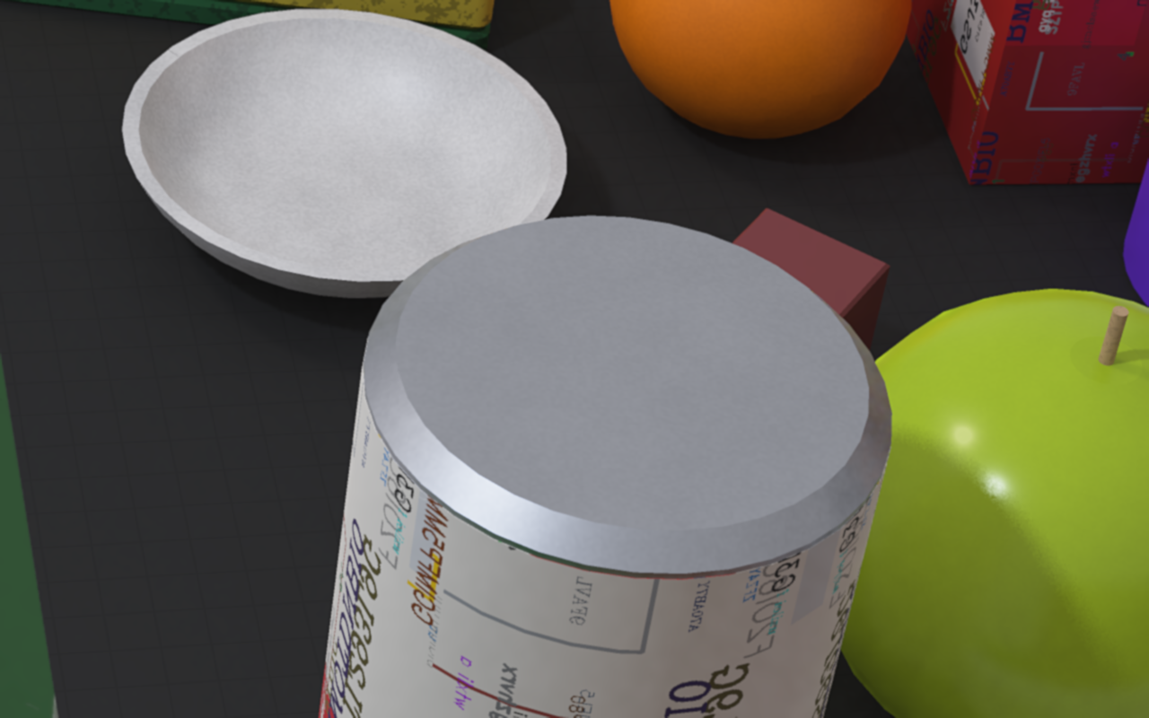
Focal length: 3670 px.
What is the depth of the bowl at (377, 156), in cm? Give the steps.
True span: about 8.3 cm
Edges: (122, 132), (565, 175)
Span in pixels = sqrt((565 - 122)^2 + (175 - 132)^2) = 445 px
Depth = focal length * true span / span in pixels = 3670 * 8.3 / 445 = 68.5 cm
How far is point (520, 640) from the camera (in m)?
0.492
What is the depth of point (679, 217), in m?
0.713
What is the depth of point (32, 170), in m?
0.698
